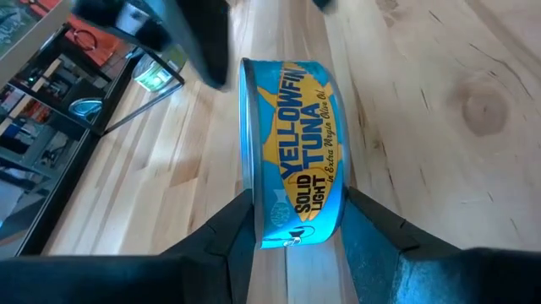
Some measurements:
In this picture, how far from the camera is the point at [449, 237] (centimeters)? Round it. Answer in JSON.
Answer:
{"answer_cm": 11}
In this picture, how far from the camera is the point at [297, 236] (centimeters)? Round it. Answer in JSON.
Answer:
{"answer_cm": 10}
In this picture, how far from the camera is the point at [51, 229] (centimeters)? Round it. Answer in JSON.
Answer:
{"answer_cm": 36}
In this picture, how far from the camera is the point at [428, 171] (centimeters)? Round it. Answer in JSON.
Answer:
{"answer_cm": 13}
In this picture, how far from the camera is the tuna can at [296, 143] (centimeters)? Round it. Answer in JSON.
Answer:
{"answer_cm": 9}
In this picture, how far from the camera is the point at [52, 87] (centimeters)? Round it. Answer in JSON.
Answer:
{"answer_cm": 318}
